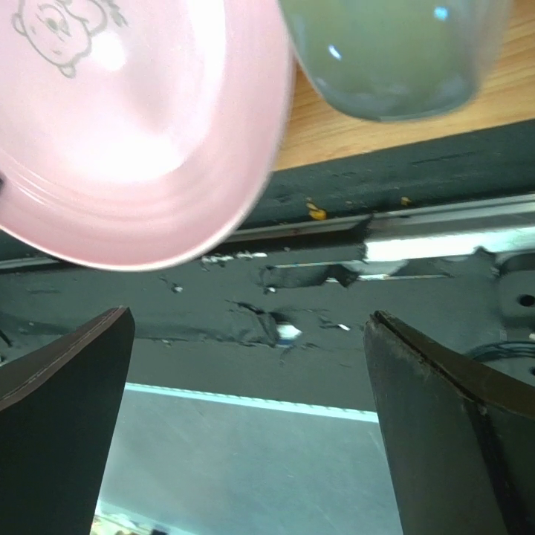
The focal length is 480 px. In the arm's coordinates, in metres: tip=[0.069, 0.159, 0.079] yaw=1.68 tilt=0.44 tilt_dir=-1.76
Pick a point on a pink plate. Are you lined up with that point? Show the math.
Pink plate: pixel (114, 99)
Going straight down, the gripper lands at: (330, 179)
Offset right in the image ≈ -0.088 m
Offset up in the image ≈ 0.031 m
Image right, in the arm's axes = (cos(yaw), sin(yaw)) = (cos(1.68), sin(1.68)) = (-0.109, 0.994)
Image up, in the arm's axes = (-sin(yaw), cos(yaw)) = (-0.994, -0.109)
Move = offset right × image right + offset up × image up = -0.088 × (-0.109, 0.994) + 0.031 × (-0.994, -0.109) = (-0.021, -0.091) m
Goal = tip + move = (0.069, 0.159) + (-0.021, -0.091) = (0.048, 0.068) m
Length of the move = √((-0.021)² + (-0.091)²) = 0.093 m
Lined up (within 0.02 m)? 0.093 ≥ 0.02, so no
